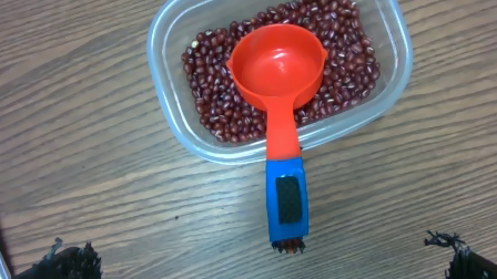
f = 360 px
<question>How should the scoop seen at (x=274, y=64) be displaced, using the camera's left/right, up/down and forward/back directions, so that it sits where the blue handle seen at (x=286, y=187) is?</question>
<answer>Right 7 mm, down 81 mm and back 65 mm.</answer>
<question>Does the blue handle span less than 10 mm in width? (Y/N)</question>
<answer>N.</answer>
